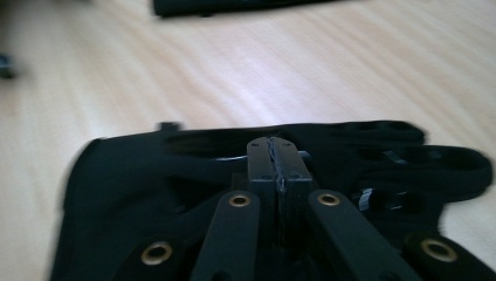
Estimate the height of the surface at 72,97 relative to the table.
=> 0.0 cm
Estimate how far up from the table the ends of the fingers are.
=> 3.6 cm
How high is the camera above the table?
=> 14.0 cm
